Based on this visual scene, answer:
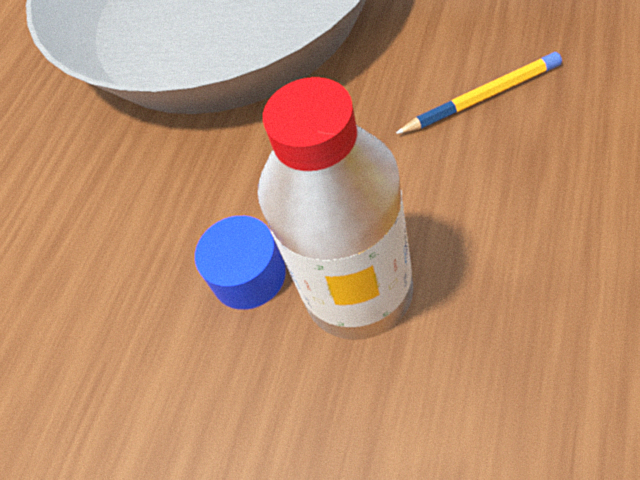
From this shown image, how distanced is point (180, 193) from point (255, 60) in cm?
10.4

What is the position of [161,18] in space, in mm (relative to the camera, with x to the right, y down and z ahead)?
(-110, -154, 455)

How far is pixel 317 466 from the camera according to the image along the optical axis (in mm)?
281

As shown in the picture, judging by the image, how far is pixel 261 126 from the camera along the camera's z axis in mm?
390

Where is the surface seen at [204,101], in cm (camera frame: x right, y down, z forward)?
(-6.7, -8.0, 38.0)

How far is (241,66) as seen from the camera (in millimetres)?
415

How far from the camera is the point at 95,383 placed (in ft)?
1.052

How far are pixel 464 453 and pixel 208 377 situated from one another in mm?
122

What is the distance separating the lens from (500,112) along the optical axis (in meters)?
0.363

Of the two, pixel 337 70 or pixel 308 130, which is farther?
pixel 337 70

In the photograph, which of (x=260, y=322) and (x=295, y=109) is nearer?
(x=295, y=109)

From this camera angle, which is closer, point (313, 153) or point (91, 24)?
point (313, 153)

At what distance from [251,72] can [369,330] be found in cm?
15.4

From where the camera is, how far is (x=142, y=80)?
42.5 cm

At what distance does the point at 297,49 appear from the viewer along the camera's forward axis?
35.3cm

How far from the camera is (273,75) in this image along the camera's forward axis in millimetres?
370

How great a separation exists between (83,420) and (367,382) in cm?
13.7
